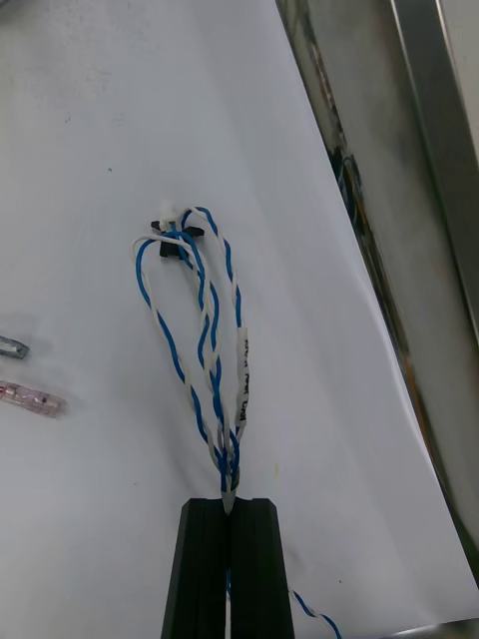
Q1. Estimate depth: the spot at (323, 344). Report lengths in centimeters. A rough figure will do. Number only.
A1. 13

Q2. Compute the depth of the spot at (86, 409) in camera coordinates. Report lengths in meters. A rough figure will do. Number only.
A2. 0.13

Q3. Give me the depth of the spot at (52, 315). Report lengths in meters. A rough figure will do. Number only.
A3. 0.12

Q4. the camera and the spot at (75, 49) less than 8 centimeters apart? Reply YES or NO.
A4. NO

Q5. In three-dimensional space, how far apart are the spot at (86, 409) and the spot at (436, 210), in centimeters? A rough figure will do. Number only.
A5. 12

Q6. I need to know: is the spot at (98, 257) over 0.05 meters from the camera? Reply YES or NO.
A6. YES

